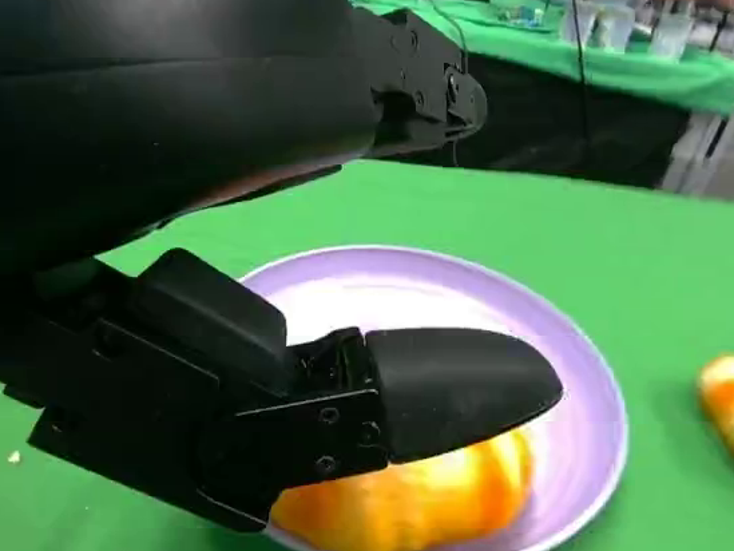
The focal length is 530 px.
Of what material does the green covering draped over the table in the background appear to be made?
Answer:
The green covering appears to be made of fabric.
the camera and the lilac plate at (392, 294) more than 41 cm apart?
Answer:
No
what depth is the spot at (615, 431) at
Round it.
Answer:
It's roughly 21 cm from the lens.
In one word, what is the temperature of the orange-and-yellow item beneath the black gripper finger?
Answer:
Unknown
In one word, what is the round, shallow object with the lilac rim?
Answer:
Plate
